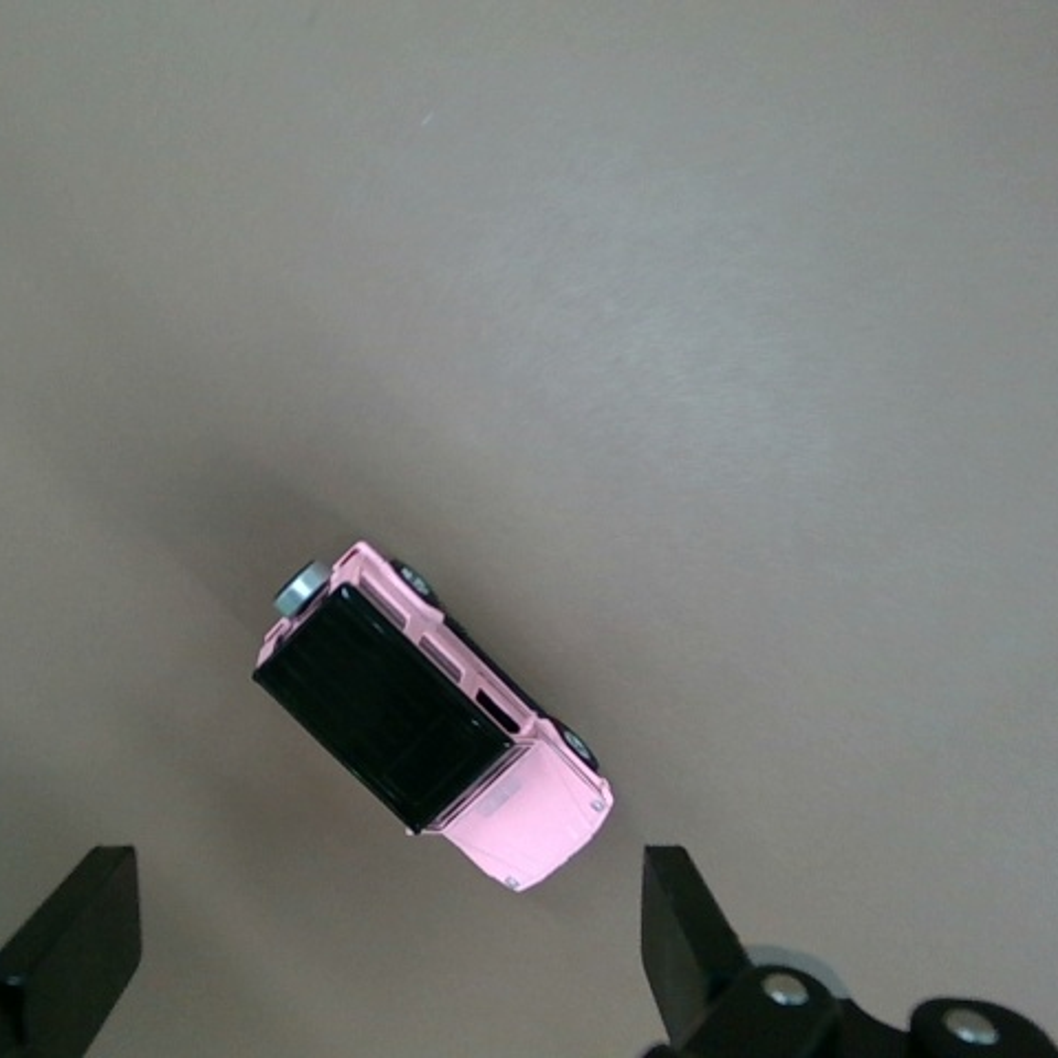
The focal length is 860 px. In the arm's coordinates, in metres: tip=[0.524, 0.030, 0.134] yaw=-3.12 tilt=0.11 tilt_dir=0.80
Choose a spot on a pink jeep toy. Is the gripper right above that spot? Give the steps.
Pink jeep toy: at (362, 660)
Going straight down, the gripper lands at: (434, 698)
Offset right in the picture ≈ -0.021 m
Offset up in the picture ≈ 0.012 m
Picture right, in the arm's axes = (cos(yaw), sin(yaw)) = (cos(-3.12), sin(-3.12)) = (-1.000, -0.022)
Picture up, in the arm's axes = (-sin(yaw), cos(yaw)) = (0.022, -1.000)
Move = offset right × picture right + offset up × picture up = -0.021 × (-1.000, -0.022) + 0.012 × (0.022, -1.000) = (0.021, -0.012) m
New position = tip + move = (0.524, 0.030) + (0.021, -0.012) = (0.545, 0.018) m
Length of the move = √(0.021² + (-0.012)²) = 0.024 m
Lined up (within 0.02 m)? 0.024 ≥ 0.02, so no
